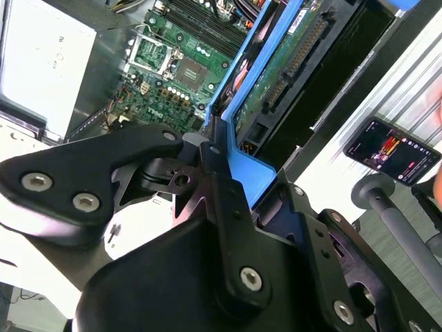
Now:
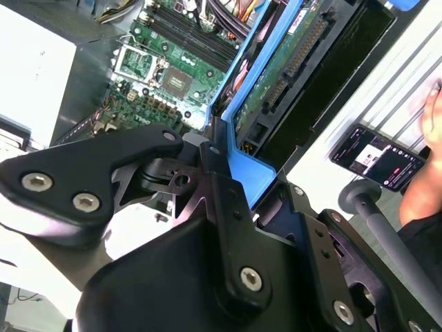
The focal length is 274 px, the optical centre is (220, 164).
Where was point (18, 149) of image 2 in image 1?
[33, 139]
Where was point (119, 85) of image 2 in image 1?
[133, 77]
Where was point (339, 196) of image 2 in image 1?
[352, 190]
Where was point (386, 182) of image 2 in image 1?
[400, 177]
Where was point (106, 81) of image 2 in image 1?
[118, 73]
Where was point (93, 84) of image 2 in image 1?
[106, 75]
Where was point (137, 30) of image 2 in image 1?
[151, 20]
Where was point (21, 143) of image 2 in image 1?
[36, 133]
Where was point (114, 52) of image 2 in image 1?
[129, 42]
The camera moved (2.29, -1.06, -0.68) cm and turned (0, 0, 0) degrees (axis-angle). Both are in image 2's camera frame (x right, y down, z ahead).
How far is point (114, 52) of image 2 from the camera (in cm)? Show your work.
Match in image 1: (129, 42)
Lens distortion: small
Without the rotation = (129, 42) rotated by (0, 0, 0) degrees = (129, 42)
Shift in x = 129 - 114 = 15 px
Pixels from centre = 129 - 220 = -91 px
Depth = (focal length * move right - pixels from centre * move ahead) / shift = (274 * 2.29 - (-91) * (-0.68)) / 15 = (627.46 - 61.88) / 15 = 565.58 / 15 = 37.7 cm
